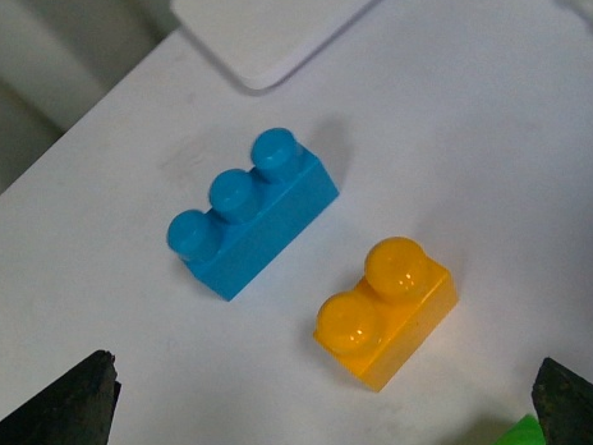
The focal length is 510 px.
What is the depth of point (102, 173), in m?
0.443
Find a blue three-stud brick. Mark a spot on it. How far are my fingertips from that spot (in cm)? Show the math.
Where the fingertips would meet: pixel (323, 369), depth ≈ 10.2 cm
Blue three-stud brick: pixel (265, 205), depth ≈ 29.3 cm
Forward = object depth − fingertip depth = 29.3 − 10.2 = 19.1 cm
Right of the fingertips ≈ -1.4 cm
Down from the fingertips ≈ -6.0 cm
Straight-line distance = √(forward² + right² + down²) = √(19.1² + (-1.4)² + (-6.0)²) = 20.1 cm
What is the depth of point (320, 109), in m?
0.360
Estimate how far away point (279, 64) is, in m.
0.373
